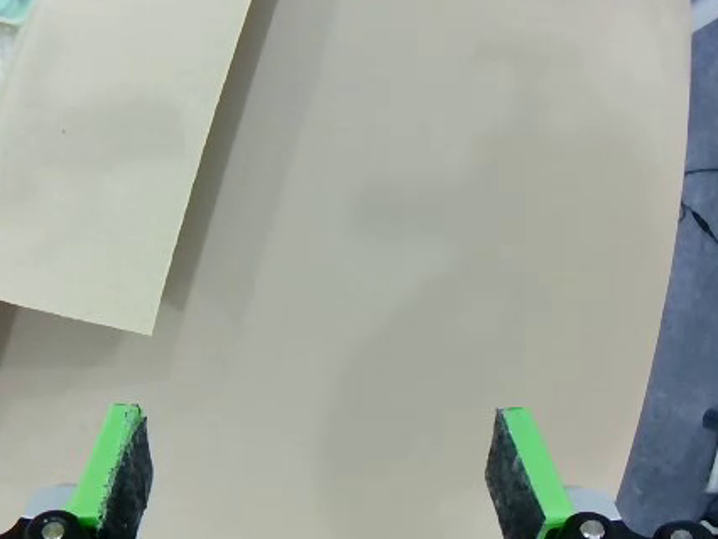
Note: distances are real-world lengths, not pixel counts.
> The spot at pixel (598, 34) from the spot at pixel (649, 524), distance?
1450 mm
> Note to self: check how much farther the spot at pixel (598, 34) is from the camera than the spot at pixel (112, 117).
119 mm
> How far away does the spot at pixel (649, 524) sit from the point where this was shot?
1432 mm
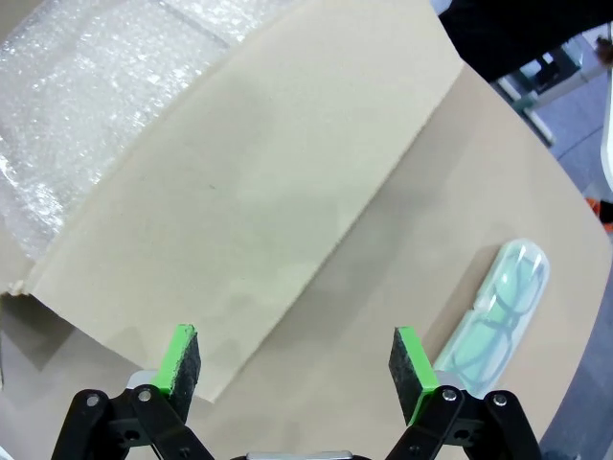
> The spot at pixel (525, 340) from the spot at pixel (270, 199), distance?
296 mm
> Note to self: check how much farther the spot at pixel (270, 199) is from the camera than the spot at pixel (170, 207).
28 mm
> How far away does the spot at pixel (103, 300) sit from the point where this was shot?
152 mm
